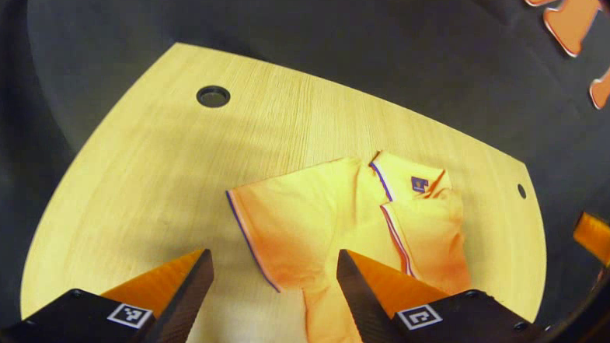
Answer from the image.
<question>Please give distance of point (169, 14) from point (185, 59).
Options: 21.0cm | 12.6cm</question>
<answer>12.6cm</answer>
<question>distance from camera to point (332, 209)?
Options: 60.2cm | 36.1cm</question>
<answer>36.1cm</answer>
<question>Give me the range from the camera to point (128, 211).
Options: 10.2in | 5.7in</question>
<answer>10.2in</answer>
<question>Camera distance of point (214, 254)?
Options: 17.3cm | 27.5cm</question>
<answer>27.5cm</answer>
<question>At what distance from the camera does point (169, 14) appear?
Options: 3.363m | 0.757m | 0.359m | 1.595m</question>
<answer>0.359m</answer>
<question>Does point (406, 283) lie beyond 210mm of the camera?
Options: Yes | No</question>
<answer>No</answer>
